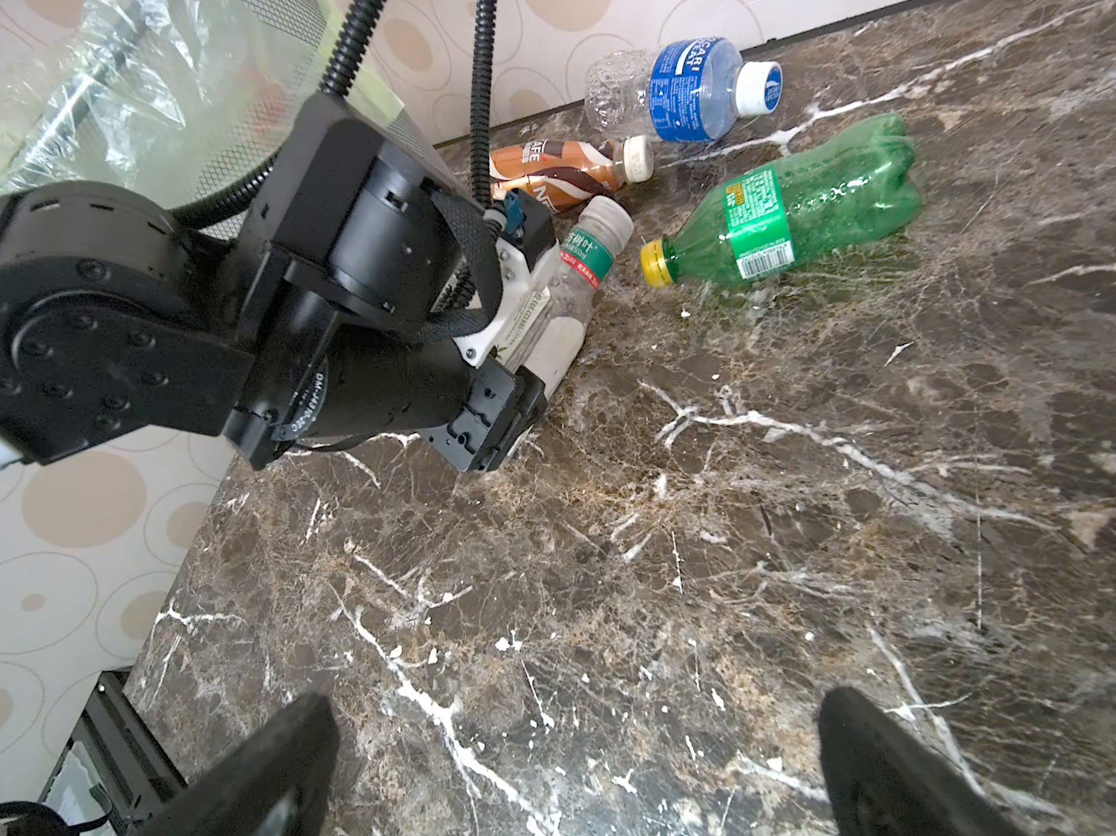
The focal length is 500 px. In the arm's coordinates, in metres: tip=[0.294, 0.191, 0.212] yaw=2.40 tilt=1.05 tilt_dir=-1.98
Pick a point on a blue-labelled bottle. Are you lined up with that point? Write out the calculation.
Blue-labelled bottle: pixel (691, 90)
Where the gripper would land if lowered vertically: (777, 717)
Gap right in the image: about 0.024 m (measured parallel to the ground, though from here the point appears left of the landing spot)
Gap up in the image: about 0.379 m
Image right, in the arm's axes = (cos(yaw), sin(yaw)) = (cos(2.40), sin(2.40)) = (-0.737, 0.675)
Image up, in the arm's axes = (-sin(yaw), cos(yaw)) = (-0.675, -0.737)
Move = gap right * image right + gap up * image up = 0.024 * (-0.737, 0.675) + 0.379 * (-0.675, -0.737) = (-0.274, -0.263) m
Target = tip + move = (0.294, 0.191) + (-0.274, -0.263) = (0.020, -0.072) m
Distance to move = sqrt((-0.274)^2 + (-0.263)^2) = 0.380 m
Lined up (within 0.02 m)? 0.380 >= 0.02, so no
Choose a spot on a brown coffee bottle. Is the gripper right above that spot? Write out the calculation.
Brown coffee bottle: pixel (560, 161)
Where the gripper would land if lowered vertically: (777, 717)
Gap right in the image: about -0.094 m
Gap up in the image: about 0.398 m
Image right, in the arm's axes = (cos(yaw), sin(yaw)) = (cos(2.40), sin(2.40)) = (-0.737, 0.675)
Image up, in the arm's axes = (-sin(yaw), cos(yaw)) = (-0.675, -0.737)
Move = gap right * image right + gap up * image up = -0.094 * (-0.737, 0.675) + 0.398 * (-0.675, -0.737) = (-0.199, -0.357) m
Target = tip + move = (0.294, 0.191) + (-0.199, -0.357) = (0.095, -0.166) m
Distance to move = sqrt((-0.199)^2 + (-0.357)^2) = 0.409 m
Lined up (within 0.02 m)? 0.409 >= 0.02, so no
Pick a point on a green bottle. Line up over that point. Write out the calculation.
Green bottle: pixel (807, 198)
Where the gripper would land if lowered vertically: (777, 717)
Gap right in the image: about 0.074 m
Gap up in the image: about 0.242 m
Image right, in the arm's axes = (cos(yaw), sin(yaw)) = (cos(2.40), sin(2.40)) = (-0.737, 0.675)
Image up, in the arm's axes = (-sin(yaw), cos(yaw)) = (-0.675, -0.737)
Move = gap right * image right + gap up * image up = 0.074 * (-0.737, 0.675) + 0.242 * (-0.675, -0.737) = (-0.218, -0.128) m
Target = tip + move = (0.294, 0.191) + (-0.218, -0.128) = (0.076, 0.063) m
Distance to move = sqrt((-0.218)^2 + (-0.128)^2) = 0.253 m
Lined up already (within 0.02 m)? 0.253 >= 0.02, so no
